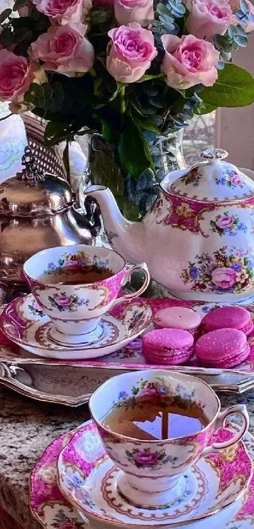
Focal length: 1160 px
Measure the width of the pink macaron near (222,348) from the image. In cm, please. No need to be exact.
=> 5 cm
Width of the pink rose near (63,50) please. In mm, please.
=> 59 mm
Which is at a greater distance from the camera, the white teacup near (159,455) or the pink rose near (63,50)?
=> the pink rose
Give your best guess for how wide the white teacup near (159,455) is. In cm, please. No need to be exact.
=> 10 cm
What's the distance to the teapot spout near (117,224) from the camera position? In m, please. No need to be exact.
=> 1.14 m
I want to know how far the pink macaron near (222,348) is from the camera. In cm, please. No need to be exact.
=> 98 cm
